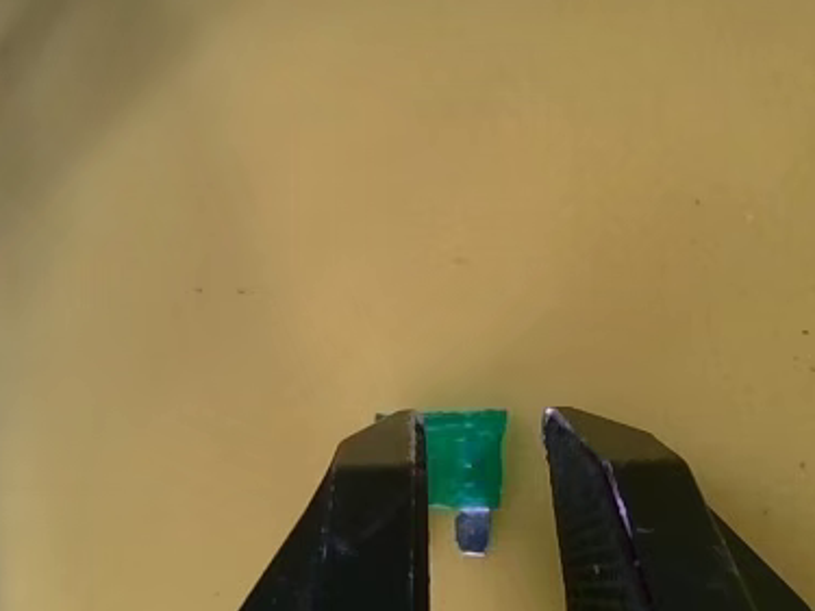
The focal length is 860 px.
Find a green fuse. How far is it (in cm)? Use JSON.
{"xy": [470, 457], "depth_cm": 10.5}
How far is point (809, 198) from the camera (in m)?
0.090
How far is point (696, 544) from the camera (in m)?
0.074
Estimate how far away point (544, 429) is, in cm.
10.2
